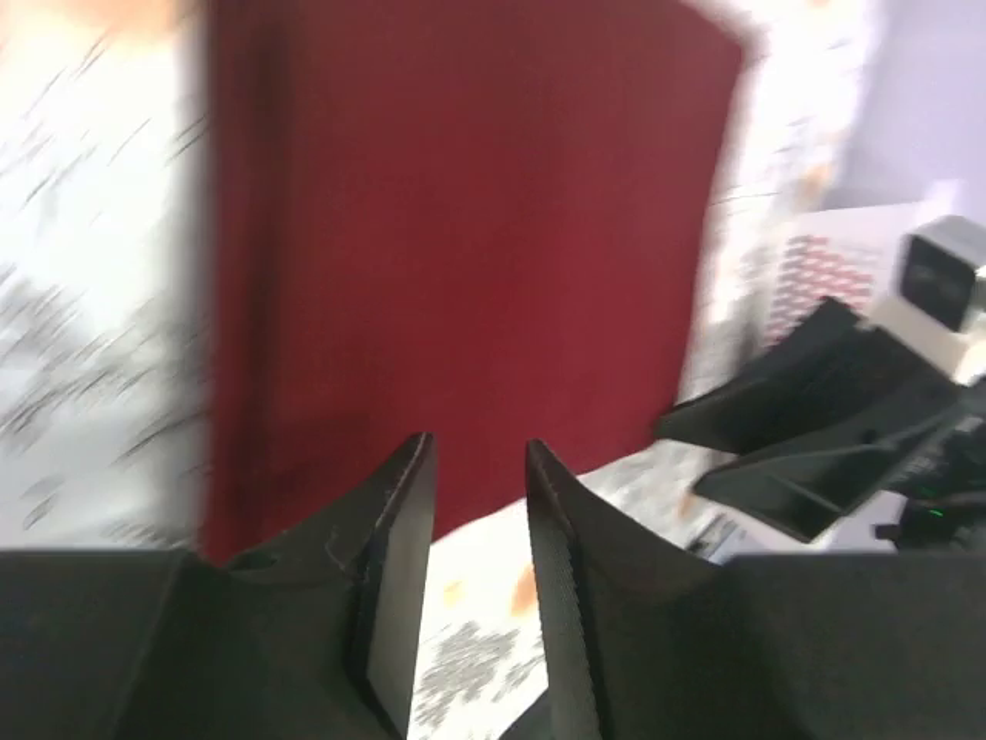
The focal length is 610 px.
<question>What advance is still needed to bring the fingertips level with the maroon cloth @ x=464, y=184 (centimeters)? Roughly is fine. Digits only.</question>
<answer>8</answer>
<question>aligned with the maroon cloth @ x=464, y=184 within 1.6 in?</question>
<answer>Yep.</answer>
